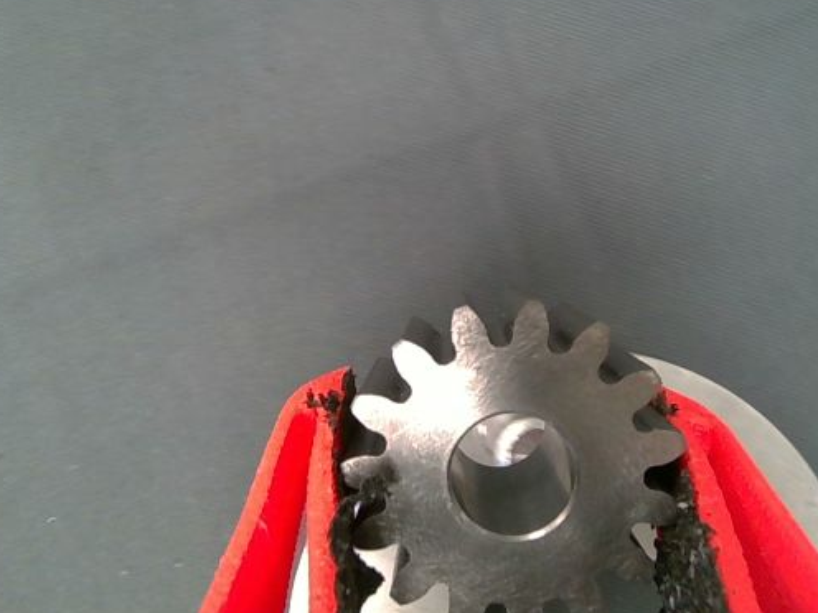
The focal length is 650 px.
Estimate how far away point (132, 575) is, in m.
0.155
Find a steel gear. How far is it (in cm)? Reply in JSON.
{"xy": [521, 440], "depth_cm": 9.2}
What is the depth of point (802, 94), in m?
0.172
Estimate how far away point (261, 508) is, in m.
0.067
